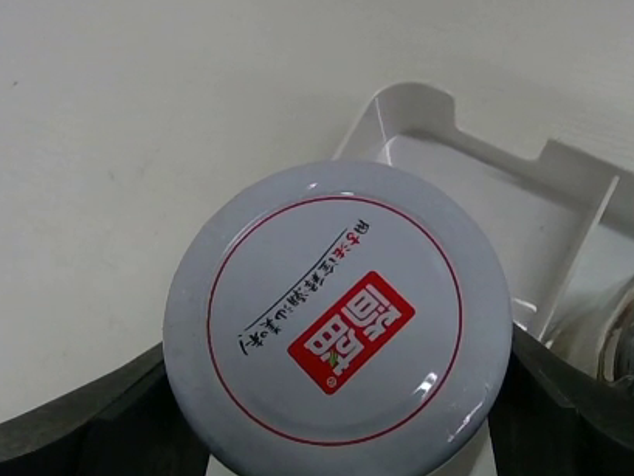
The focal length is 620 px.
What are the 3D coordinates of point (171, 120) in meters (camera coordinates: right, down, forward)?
(-0.057, -0.047, 0.251)

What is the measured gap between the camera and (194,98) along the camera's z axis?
252 mm

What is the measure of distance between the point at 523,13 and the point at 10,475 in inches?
9.20

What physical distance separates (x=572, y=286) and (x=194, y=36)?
17.9cm

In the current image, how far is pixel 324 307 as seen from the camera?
10.3 centimetres

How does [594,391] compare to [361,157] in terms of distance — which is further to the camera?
[361,157]

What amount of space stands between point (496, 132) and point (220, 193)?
0.349 ft

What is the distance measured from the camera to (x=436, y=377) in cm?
9.7

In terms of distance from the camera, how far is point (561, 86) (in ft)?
0.736

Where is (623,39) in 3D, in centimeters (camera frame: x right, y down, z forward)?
(11.8, -7.6, 22.5)

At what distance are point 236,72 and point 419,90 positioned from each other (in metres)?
0.087

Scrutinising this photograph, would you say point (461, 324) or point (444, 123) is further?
point (444, 123)

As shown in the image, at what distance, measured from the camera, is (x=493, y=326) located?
101 mm

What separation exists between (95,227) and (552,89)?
0.599 ft

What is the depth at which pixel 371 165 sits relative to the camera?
112 millimetres

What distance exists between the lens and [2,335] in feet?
0.785

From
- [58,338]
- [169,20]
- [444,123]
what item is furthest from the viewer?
[169,20]

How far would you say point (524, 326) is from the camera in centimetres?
19.9

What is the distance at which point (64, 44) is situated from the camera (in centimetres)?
27.1

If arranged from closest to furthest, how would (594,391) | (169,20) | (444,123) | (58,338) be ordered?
(594,391), (444,123), (58,338), (169,20)

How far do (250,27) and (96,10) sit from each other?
0.070 m

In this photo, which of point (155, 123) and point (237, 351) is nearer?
point (237, 351)

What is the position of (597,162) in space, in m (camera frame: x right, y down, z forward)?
(0.086, -0.023, 0.180)
